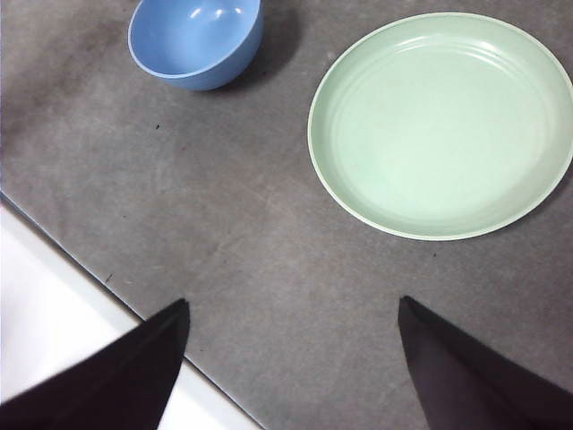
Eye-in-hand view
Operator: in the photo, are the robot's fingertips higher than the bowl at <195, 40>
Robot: no
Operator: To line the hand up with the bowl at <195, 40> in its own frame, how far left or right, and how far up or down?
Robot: 0.10 m left / 0.09 m up
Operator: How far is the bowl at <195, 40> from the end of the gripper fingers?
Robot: ~0.39 m
